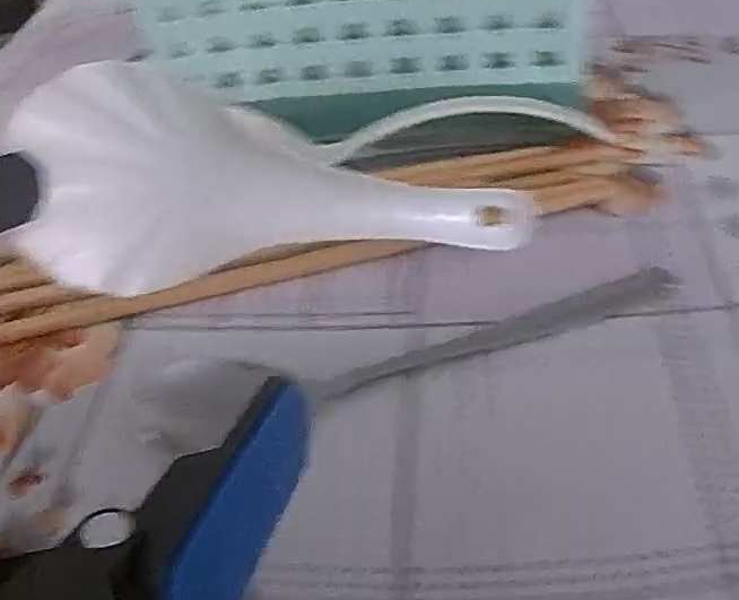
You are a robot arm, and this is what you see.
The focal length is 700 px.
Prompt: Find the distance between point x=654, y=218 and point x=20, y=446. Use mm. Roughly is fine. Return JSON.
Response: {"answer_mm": 223}

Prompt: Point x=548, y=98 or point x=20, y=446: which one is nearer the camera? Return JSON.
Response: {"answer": "point x=20, y=446"}

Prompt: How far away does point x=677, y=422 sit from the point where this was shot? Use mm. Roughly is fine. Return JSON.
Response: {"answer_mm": 165}

